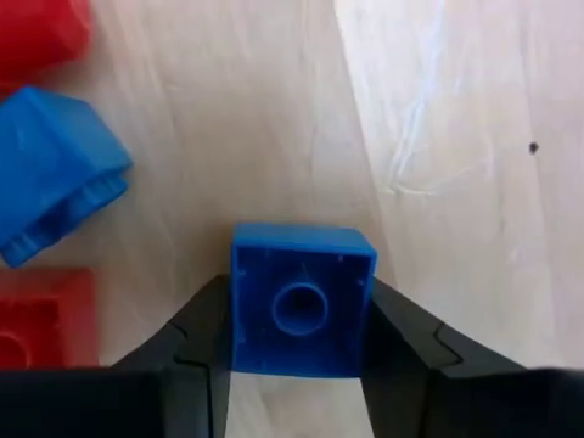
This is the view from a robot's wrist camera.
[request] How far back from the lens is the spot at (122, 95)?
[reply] approximately 4 in
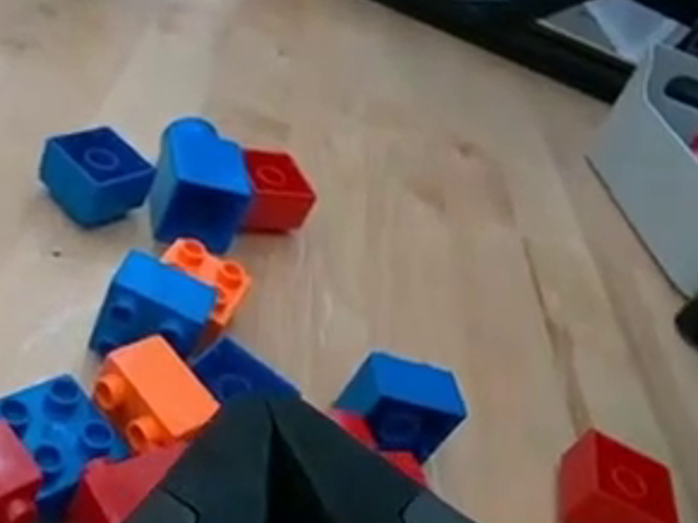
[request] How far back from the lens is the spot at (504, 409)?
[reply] approximately 13 in
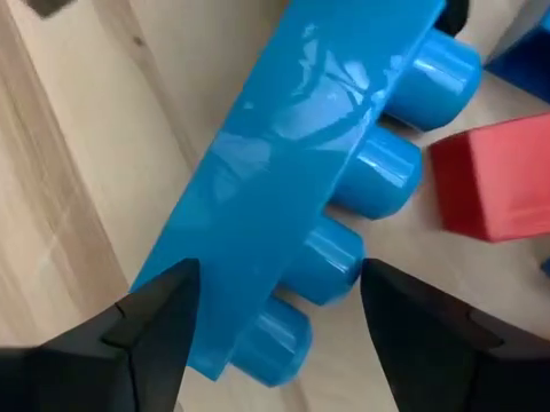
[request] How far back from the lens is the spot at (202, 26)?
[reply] approximately 6 in
